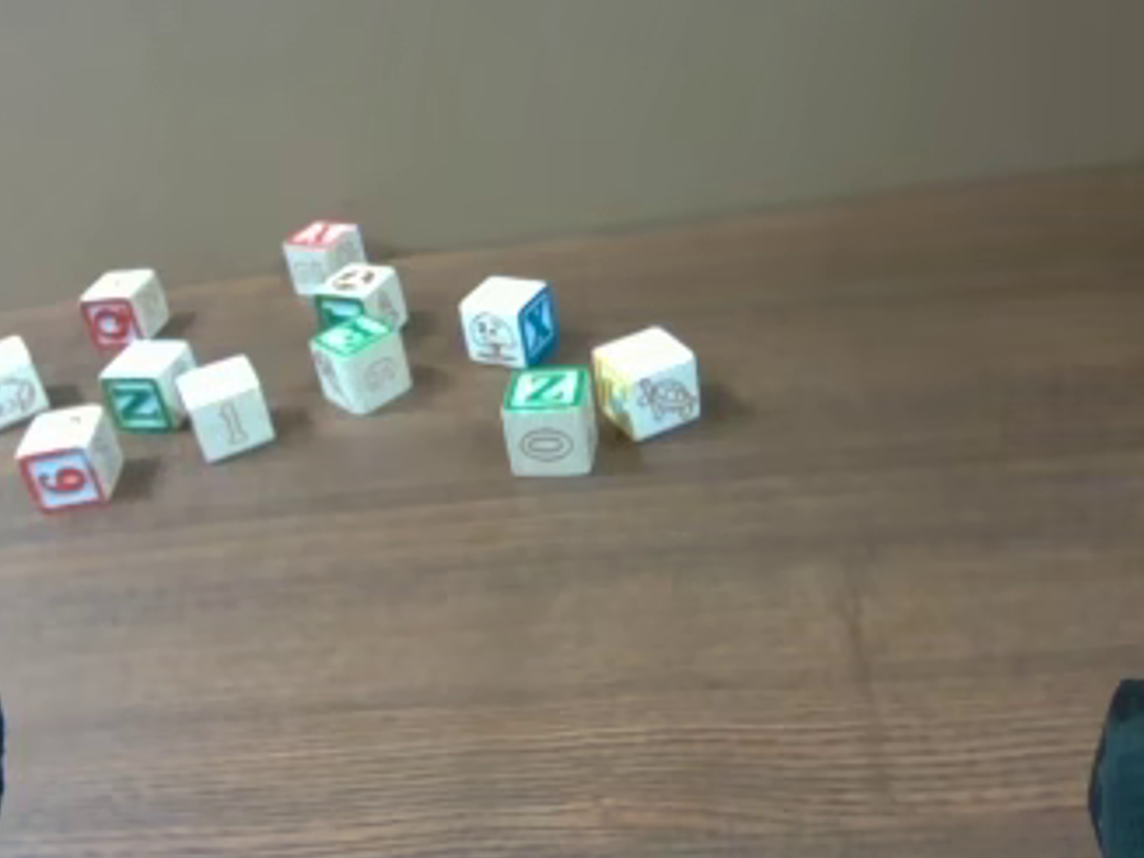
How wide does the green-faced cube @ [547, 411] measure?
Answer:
Roughly 0.033 m.
